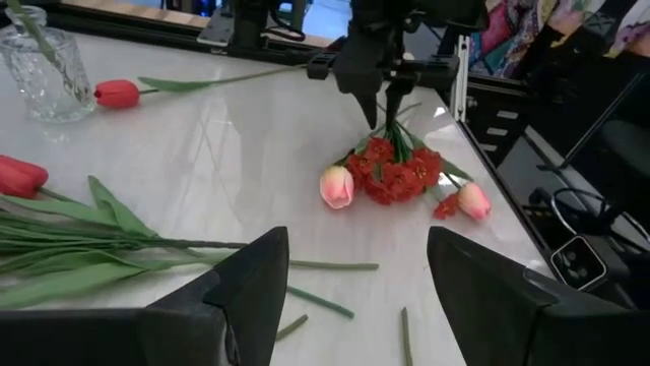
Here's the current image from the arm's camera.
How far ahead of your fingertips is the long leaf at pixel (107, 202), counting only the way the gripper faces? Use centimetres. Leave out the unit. 16.7
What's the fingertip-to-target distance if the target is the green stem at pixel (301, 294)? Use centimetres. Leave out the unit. 17.8
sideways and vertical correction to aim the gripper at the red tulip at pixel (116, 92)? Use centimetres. left 26.6; up 2.8
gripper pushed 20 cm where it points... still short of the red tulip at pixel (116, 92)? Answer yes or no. Yes
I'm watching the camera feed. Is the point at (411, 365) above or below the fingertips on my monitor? Below
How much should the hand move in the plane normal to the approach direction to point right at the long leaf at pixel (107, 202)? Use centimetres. left 20.5; down 5.6
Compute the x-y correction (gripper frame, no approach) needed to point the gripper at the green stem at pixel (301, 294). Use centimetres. left 3.3; down 12.0
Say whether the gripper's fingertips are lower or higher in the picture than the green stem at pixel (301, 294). Higher
